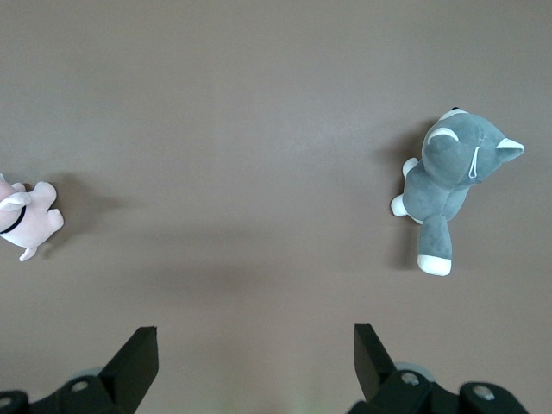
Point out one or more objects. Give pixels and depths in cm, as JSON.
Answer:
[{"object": "grey plush", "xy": [452, 181], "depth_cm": 51.3}]

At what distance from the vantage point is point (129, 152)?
627mm

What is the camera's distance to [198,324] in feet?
2.185

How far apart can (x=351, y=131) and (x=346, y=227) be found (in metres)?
0.181

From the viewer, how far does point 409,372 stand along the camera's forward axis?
10.6 centimetres

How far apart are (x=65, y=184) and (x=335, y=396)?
26.92 inches

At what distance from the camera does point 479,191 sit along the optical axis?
637 mm

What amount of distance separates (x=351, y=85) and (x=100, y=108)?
0.468 m

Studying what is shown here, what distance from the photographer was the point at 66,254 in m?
0.649

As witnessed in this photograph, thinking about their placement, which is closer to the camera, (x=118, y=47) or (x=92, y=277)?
(x=118, y=47)

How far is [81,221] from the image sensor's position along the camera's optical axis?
25.26 inches

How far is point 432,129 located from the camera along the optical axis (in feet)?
1.653

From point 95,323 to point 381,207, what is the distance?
61.3 cm

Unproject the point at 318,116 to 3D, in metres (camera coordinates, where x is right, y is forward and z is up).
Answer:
(0.076, 0.621, 0.170)

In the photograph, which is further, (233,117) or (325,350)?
(325,350)

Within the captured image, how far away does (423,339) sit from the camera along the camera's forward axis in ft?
2.200

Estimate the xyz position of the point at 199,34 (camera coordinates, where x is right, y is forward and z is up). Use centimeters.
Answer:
(-14.3, 60.4, 31.8)
